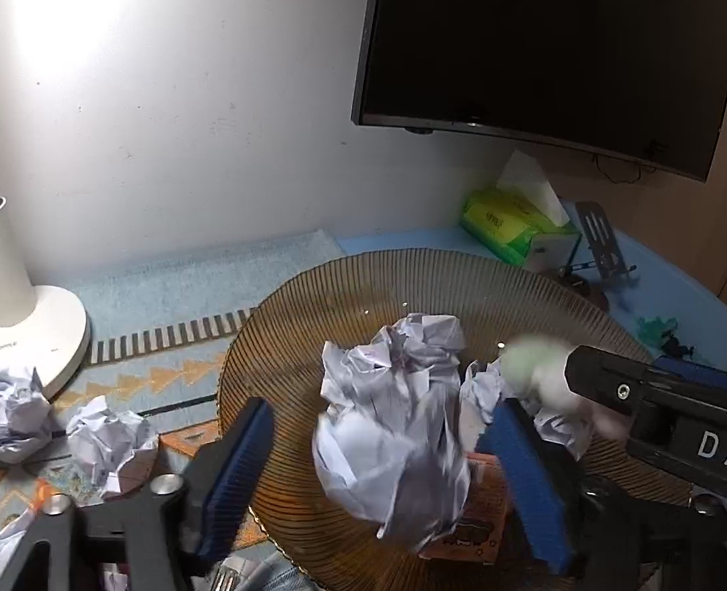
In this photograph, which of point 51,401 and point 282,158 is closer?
point 51,401

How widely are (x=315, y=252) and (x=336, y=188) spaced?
0.07 meters

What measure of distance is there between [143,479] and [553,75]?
0.47 meters

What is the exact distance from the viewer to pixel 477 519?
16.9 centimetres

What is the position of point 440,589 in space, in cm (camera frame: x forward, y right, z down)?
(15.3, 3.5, 13.9)

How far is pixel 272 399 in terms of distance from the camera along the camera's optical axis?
0.709 ft

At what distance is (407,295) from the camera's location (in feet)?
0.95

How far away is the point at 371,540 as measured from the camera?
0.18 meters

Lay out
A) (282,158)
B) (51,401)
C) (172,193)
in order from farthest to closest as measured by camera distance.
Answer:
1. (282,158)
2. (172,193)
3. (51,401)

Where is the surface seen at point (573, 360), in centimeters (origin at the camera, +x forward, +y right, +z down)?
(14.0, 8.0, 2.5)

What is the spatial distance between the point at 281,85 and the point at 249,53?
4.5 centimetres

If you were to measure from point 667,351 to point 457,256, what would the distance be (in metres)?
0.28

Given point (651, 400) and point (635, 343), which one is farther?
point (635, 343)

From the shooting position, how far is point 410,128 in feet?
1.02

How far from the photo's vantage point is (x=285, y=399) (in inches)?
8.88

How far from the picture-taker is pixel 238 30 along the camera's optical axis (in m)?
0.29

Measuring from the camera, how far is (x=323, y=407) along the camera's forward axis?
24.6cm

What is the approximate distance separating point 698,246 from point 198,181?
1625 millimetres

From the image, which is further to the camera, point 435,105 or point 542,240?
point 542,240

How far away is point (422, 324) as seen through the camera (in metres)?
0.25

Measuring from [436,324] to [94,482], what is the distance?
0.23 metres

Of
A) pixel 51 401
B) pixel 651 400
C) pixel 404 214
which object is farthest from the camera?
pixel 404 214

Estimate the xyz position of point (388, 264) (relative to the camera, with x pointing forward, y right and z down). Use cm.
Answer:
(29.1, 1.8, -2.3)
